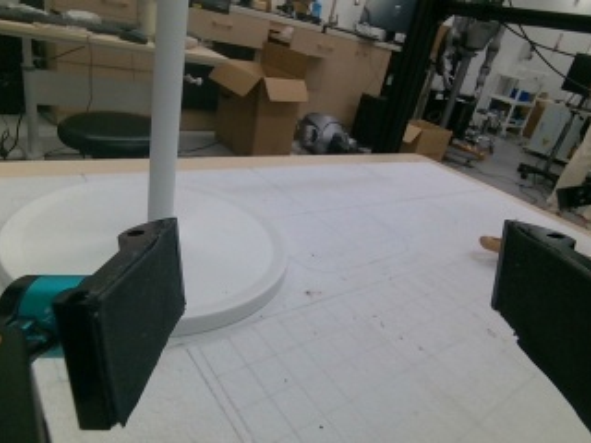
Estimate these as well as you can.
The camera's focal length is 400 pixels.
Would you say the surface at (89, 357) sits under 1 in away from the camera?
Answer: no
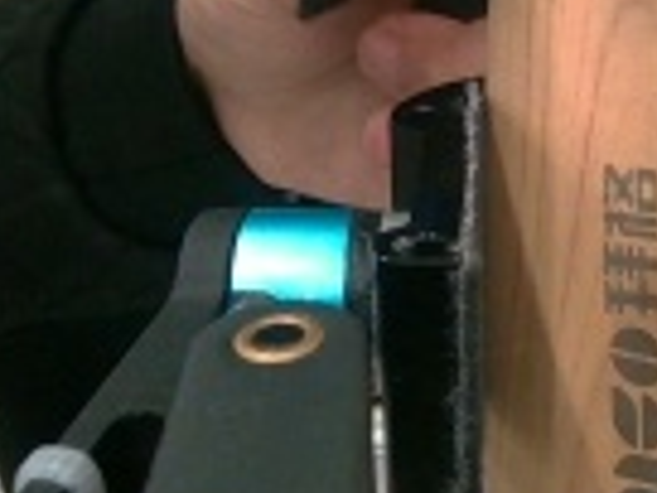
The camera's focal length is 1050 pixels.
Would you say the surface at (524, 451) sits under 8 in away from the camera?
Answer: yes
